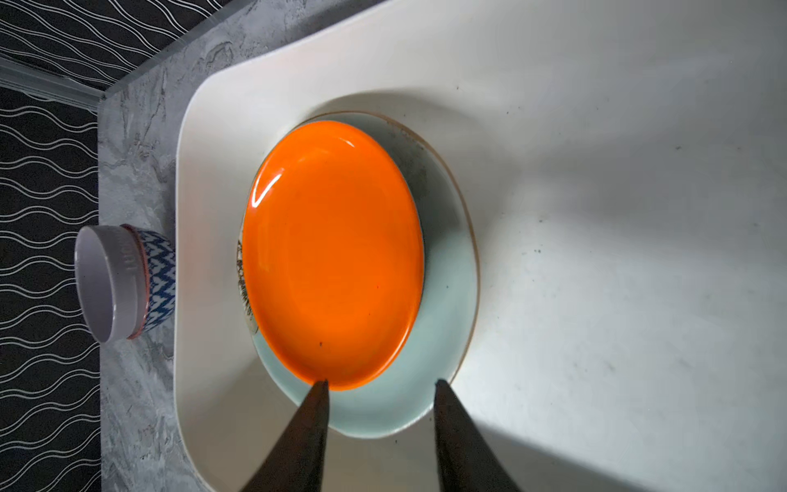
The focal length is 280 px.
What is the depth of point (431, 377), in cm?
15.1
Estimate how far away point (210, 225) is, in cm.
21.8
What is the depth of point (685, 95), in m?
0.122
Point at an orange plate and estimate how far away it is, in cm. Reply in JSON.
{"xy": [332, 228], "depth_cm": 17.5}
